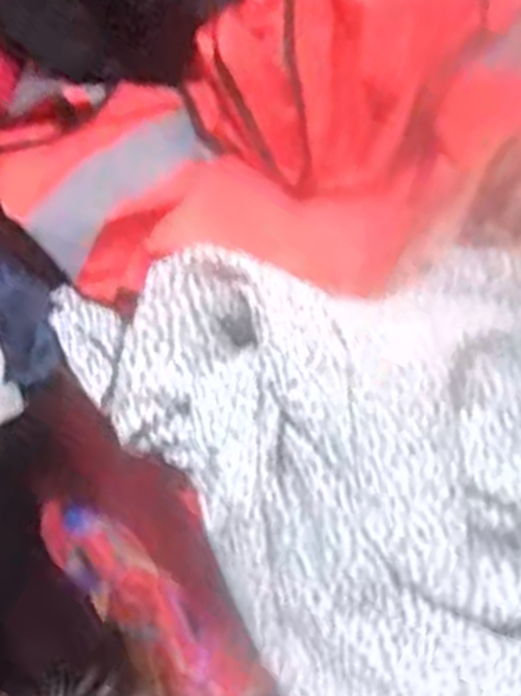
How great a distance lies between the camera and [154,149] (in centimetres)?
77.7

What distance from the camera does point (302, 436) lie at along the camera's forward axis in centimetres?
59.9

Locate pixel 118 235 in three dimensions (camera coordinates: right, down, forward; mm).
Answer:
(-95, -75, 716)

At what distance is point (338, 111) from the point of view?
0.74 metres

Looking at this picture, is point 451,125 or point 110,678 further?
point 110,678

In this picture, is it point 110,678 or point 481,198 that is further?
point 110,678

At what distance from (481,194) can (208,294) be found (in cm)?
17.6

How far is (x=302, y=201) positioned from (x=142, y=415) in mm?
202

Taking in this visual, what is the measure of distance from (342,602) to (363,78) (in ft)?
1.18

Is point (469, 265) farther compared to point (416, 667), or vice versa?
point (469, 265)

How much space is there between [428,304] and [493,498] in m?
0.12

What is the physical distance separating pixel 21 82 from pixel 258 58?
0.581 feet

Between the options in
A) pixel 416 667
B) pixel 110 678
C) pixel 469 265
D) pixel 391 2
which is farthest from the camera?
pixel 110 678

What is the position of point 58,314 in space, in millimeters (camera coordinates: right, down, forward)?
(-140, -23, 740)

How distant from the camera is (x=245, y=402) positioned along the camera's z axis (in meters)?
0.61

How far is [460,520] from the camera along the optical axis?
56.5 centimetres

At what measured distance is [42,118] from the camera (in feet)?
2.52

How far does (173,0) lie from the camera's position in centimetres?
78.9

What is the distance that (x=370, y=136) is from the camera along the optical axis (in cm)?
74.6

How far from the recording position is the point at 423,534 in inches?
22.27

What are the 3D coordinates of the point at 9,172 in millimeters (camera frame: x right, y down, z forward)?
(-175, -121, 748)

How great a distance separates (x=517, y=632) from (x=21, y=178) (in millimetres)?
448

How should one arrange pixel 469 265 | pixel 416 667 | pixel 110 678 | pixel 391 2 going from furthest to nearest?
pixel 110 678 → pixel 391 2 → pixel 469 265 → pixel 416 667
